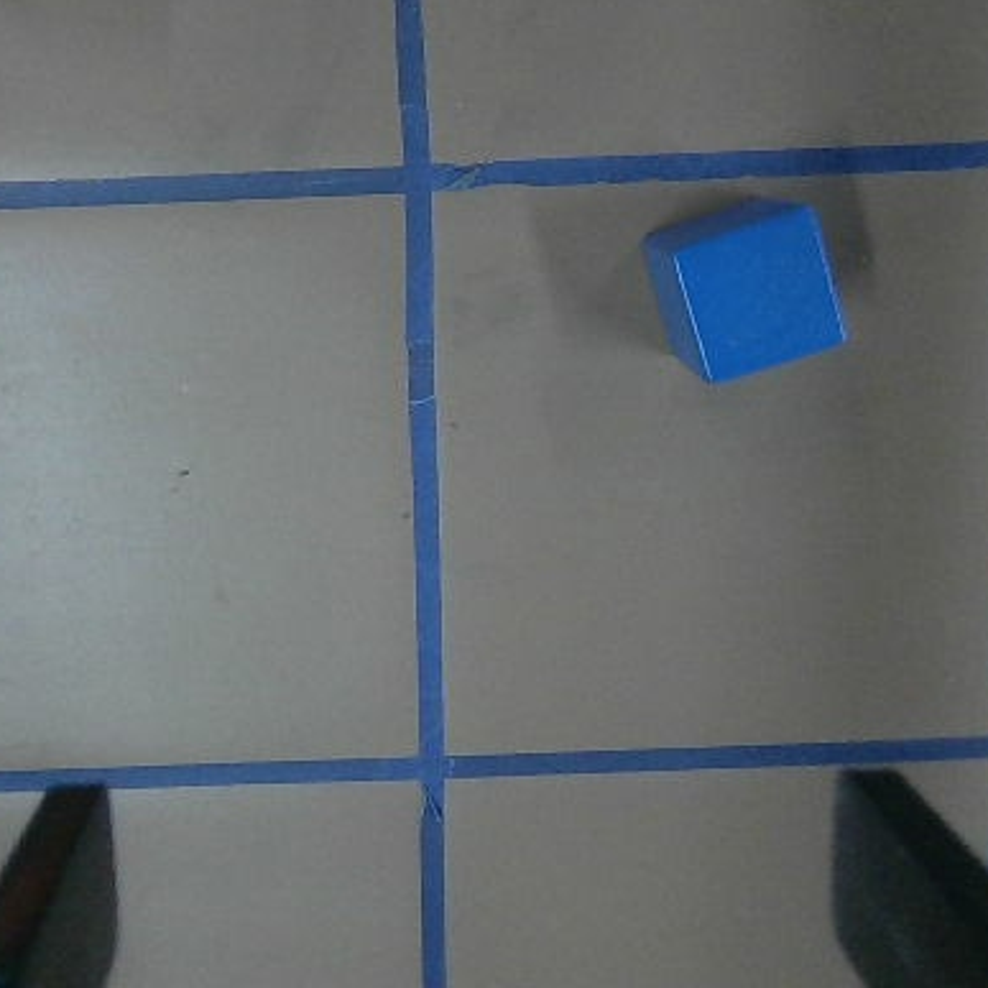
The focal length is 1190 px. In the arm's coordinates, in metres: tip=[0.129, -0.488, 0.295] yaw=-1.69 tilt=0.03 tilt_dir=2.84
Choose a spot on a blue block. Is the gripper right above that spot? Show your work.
Blue block: pixel (739, 274)
Where the gripper would land: (415, 418)
Offset right in the image ≈ 0.107 m
Offset up in the image ≈ 0.055 m
Image right, in the arm's axes = (cos(yaw), sin(yaw)) = (cos(-1.69), sin(-1.69)) = (-0.119, -0.993)
Image up, in the arm's axes = (-sin(yaw), cos(yaw)) = (0.993, -0.119)
Move = offset right × image right + offset up × image up = 0.107 × (-0.119, -0.993) + 0.055 × (0.993, -0.119) = (0.042, -0.113) m
New position = tip + move = (0.129, -0.488) + (0.042, -0.113) = (0.171, -0.601) m
Distance to move = √(0.042² + (-0.113)²) = 0.121 m
Lined up (within 0.02 m)? 0.121 ≥ 0.02, so no
